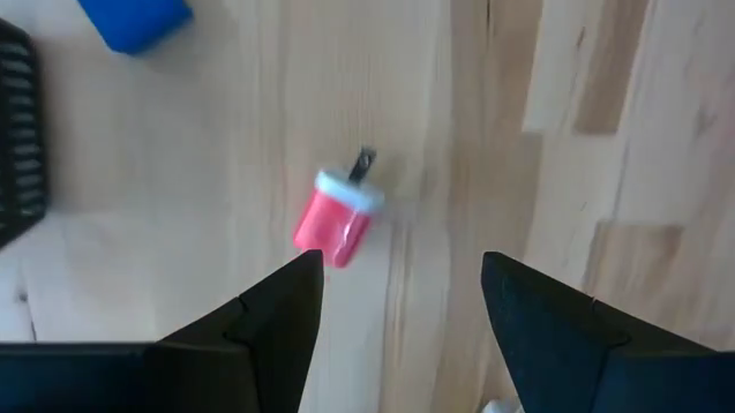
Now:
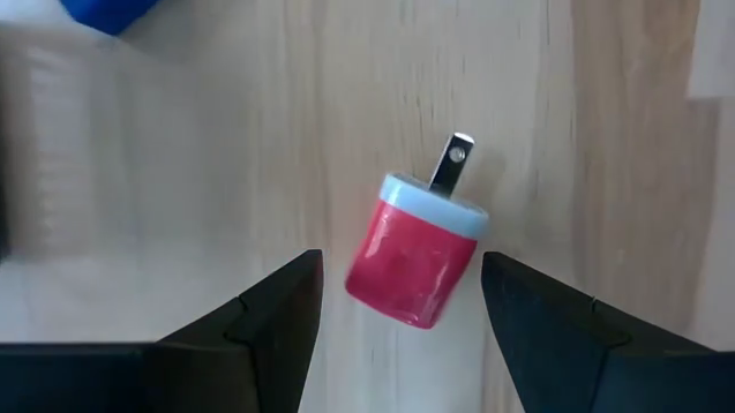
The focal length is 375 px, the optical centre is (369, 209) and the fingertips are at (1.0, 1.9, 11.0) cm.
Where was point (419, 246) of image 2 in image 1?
[337, 218]
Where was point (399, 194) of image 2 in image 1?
[326, 185]
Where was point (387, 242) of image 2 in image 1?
[317, 215]
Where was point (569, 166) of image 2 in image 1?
[447, 165]
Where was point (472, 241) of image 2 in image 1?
[368, 216]
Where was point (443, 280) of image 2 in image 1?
[352, 239]
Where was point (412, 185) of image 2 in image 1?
[334, 179]
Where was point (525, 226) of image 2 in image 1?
[417, 203]
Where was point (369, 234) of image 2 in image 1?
[306, 210]
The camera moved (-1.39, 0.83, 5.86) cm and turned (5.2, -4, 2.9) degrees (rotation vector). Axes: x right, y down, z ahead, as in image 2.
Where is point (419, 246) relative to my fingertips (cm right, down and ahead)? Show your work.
Same point in image 1: (337, 218)
Lens distortion: small
With the camera's turn undone = (337, 218) rotated by (-5.2, 4, -2.9) degrees = (365, 253)
Disparity in x = 365 - 419 = -54 px
Pixels from centre = 365 - 369 = -4 px
Depth = (focal length × move right - pixels from centre × move ahead) / disparity = (375 × (-1.39) - (-4) × 5.86) / (-54) = (-521.25 - (-23.44)) / (-54) = -497.81 / (-54) = 9.2 cm
Right of the camera = (x - centre x) × depth / focal length = (419 - 369) × 9.2 / 375 = 1.2 cm
Down from the camera = (y - centre y) × depth / focal length = (246 - 209) × 9.2 / 375 = 0.9 cm
Offset = (right, down, depth) - fingertips = (1.2, 0.9, 9.2) - (1.0, 1.9, 11.0) = (0.2, -1.0, -1.8) cm
Between the fingers? maybe
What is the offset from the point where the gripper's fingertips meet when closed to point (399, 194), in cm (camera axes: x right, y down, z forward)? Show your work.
Same point in image 1: (326, 185)
Lens distortion: small
With the camera's turn undone = (326, 185) rotated by (-5.2, 4, -2.9) degrees = (352, 221)
Disparity in x = 352 - 399 = -47 px
Pixels from centre = 352 - 369 = -17 px
Depth = (focal length × move right - pixels from centre × move ahead) / disparity = (375 × (-1.39) - (-17) × 5.86) / (-47) = (-521.25 - (-99.62)) / (-47) = -421.63 / (-47) = 9.0 cm
Right of the camera = (x - centre x) × depth / focal length = (399 - 369) × 9.0 / 375 = 0.7 cm
Down from the camera = (y - centre y) × depth / focal length = (194 - 209) × 9.0 / 375 = -0.4 cm
Offset = (right, down, depth) - fingertips = (0.7, -0.4, 9.0) - (1.0, 1.9, 11.0) = (-0.3, -2.3, -2.0) cm
Between the fingers? no
